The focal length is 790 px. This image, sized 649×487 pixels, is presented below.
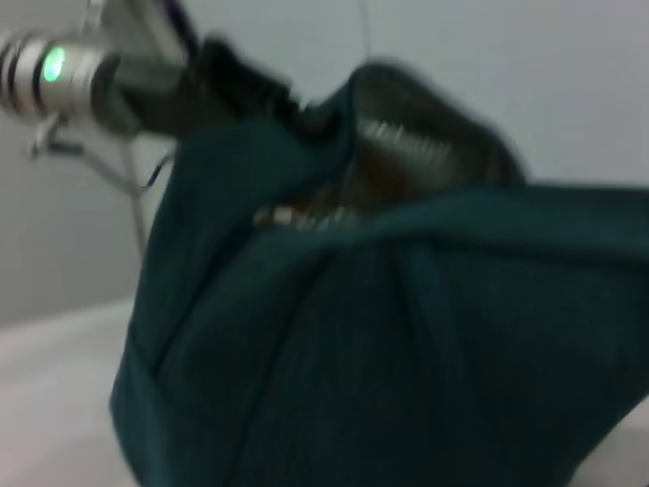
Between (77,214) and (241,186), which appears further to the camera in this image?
(77,214)

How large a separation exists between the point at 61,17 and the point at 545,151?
1.003 metres

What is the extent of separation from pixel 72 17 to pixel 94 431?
1.007 m

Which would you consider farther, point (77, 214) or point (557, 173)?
point (77, 214)

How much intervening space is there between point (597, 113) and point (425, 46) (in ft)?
0.582

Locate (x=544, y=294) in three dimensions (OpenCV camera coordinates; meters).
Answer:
(0.076, 0.018, 0.274)

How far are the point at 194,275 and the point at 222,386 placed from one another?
0.047 meters

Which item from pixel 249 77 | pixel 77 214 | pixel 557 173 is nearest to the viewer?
pixel 249 77

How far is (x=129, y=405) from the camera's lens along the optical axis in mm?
358

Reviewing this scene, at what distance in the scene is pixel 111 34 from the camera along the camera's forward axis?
1.549 feet

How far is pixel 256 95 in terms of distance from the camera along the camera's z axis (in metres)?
0.408

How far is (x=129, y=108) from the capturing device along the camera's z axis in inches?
17.39

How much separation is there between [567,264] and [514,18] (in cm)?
37.0

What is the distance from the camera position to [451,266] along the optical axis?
28.1cm

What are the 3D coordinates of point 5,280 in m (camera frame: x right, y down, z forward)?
(-0.545, 0.064, 1.353)

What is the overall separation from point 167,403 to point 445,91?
1.425 ft

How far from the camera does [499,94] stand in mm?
624

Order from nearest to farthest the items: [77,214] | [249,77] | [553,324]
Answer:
[553,324] → [249,77] → [77,214]

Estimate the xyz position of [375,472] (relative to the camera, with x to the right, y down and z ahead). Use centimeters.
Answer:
(2.0, 8.8, 30.2)

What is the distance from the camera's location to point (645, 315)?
0.269 meters

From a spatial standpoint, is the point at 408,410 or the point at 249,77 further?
the point at 249,77

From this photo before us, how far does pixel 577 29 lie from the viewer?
55.2 centimetres

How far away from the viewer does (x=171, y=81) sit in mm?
420
